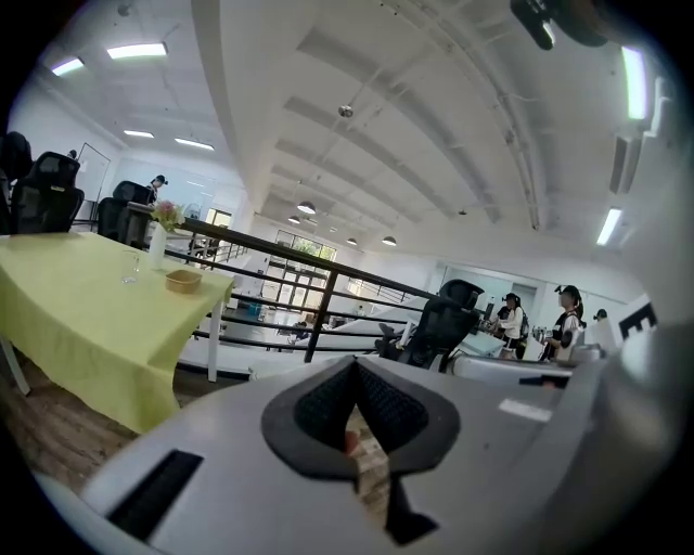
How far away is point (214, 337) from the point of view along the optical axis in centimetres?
78.7

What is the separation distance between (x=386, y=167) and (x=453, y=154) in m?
1.686

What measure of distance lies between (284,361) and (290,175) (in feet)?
18.154

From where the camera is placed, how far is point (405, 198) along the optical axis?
478.5 cm

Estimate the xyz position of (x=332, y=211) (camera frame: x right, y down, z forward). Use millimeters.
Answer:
(-723, -2724, 6638)

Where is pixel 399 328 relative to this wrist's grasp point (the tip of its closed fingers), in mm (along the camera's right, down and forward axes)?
(1212, 1238, 3683)

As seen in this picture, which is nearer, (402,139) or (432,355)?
(432,355)

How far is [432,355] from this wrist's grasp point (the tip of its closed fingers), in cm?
119.1

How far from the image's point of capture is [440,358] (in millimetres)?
990

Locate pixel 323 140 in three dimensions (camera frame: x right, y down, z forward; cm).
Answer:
(-60.4, -319.0, 317.0)

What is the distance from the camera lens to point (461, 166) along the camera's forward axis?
256.2cm

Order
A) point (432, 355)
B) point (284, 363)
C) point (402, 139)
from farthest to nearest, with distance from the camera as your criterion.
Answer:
point (402, 139) > point (284, 363) > point (432, 355)

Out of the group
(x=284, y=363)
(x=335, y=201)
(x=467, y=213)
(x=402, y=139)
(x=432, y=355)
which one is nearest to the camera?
(x=432, y=355)

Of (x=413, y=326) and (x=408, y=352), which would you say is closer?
(x=408, y=352)

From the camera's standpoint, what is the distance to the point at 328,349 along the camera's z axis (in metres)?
1.381

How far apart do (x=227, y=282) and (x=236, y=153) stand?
8.393 ft

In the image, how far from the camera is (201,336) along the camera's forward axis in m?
0.897

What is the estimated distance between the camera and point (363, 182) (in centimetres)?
458.3

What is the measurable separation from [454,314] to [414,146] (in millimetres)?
3412

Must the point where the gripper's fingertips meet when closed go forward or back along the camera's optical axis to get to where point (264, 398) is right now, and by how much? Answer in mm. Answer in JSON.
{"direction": "back", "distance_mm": 55}

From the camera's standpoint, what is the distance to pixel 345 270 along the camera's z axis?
128.3 centimetres

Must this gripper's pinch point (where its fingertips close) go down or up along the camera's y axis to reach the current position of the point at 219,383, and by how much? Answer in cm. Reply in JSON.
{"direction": "down", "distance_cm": 69.0}

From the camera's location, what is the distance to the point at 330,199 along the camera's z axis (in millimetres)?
5903

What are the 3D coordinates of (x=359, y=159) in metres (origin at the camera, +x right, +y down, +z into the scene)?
(0.253, -2.954, 3.640)

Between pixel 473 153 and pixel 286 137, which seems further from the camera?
pixel 286 137

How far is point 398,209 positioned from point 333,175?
2.443m

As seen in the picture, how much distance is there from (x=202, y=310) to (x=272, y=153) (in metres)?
5.037
